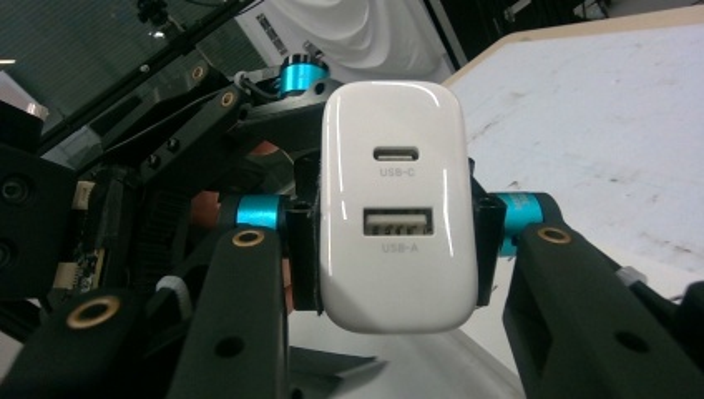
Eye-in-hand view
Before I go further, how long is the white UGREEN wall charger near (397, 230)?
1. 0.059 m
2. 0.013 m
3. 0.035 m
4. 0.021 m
1
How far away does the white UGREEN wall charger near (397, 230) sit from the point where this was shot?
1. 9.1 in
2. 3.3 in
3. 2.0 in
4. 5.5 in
2
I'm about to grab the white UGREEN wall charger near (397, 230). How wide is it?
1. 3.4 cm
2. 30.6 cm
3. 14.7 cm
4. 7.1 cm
1
